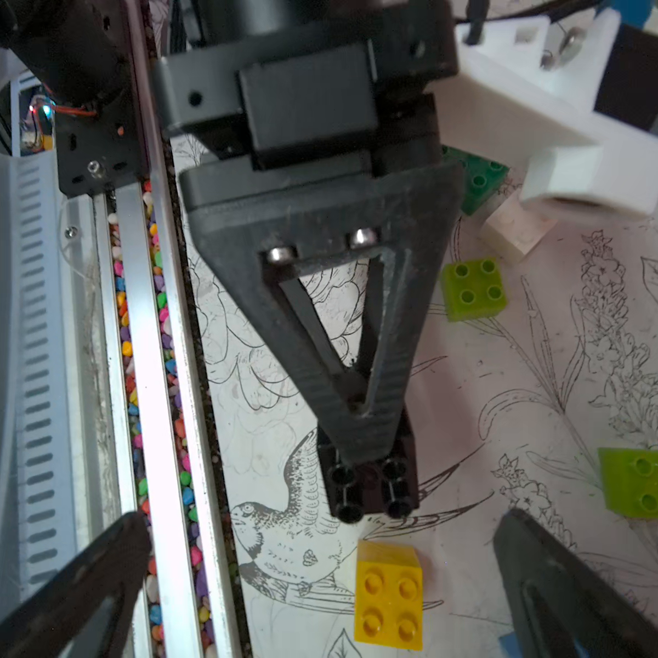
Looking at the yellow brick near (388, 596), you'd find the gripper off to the left in this shot.
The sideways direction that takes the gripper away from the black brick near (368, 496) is left.
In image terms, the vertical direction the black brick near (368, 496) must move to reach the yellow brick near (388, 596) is down.
